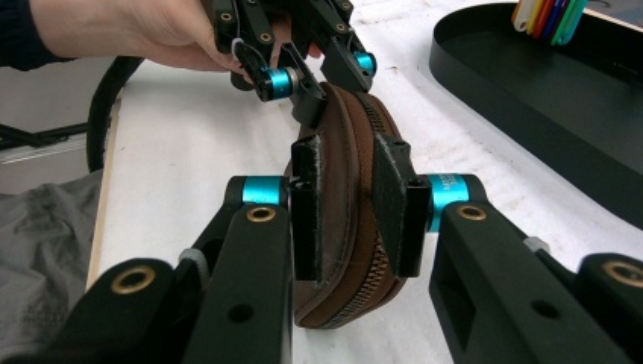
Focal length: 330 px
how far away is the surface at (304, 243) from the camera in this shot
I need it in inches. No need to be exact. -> I'd say 3 in.
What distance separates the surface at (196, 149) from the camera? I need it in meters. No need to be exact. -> It's roughly 0.25 m from the lens.
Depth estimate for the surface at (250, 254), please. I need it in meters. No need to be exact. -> Maybe 0.06 m.
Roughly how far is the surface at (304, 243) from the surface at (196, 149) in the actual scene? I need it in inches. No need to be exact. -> It comes to 8 in.
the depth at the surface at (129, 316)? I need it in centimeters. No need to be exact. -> The camera is 5 cm from the surface at (129, 316).
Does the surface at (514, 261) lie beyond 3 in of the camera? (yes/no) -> No
